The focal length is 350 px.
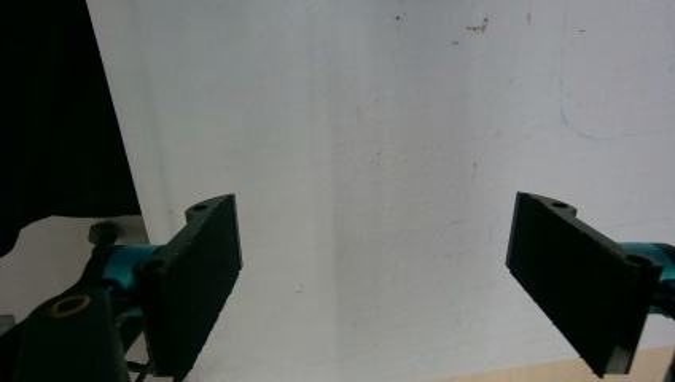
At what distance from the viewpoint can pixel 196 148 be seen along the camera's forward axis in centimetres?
23.0

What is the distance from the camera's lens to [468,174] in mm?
249

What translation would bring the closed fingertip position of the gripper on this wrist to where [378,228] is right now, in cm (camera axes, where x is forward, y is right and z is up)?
(14.2, 2.1, -2.2)

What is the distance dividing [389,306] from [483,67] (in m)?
0.187

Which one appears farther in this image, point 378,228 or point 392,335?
point 392,335

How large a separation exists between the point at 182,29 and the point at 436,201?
20.4 centimetres

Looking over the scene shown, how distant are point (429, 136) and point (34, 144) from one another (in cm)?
35.8

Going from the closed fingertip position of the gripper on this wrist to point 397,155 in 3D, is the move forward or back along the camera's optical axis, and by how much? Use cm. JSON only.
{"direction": "forward", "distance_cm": 12.9}

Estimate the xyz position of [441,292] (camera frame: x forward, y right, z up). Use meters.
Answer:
(0.272, 0.083, -0.080)

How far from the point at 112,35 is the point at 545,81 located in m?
0.283

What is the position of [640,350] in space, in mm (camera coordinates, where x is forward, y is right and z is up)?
(304, 268, -142)

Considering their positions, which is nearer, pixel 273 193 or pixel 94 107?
pixel 273 193

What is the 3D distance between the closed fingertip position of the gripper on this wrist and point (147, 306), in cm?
6.7

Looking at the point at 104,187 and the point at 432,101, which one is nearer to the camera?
the point at 432,101

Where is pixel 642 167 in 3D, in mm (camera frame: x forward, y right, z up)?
(259, 231, 17)

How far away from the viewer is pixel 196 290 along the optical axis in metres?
0.078

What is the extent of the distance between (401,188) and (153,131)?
172 mm

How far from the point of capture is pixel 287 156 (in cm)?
23.6

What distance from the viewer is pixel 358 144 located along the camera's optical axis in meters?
0.238

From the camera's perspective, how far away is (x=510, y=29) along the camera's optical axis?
227 millimetres

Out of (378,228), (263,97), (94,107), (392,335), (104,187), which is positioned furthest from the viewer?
(104,187)

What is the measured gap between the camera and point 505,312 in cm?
28.2

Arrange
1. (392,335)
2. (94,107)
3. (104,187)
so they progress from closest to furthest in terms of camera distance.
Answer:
(392,335), (94,107), (104,187)

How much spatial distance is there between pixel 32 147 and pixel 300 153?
0.906 ft

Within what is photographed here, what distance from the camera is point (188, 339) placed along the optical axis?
74 millimetres

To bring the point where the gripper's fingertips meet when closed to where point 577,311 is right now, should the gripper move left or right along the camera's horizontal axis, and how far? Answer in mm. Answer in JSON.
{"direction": "right", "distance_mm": 47}

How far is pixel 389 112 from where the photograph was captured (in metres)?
0.234
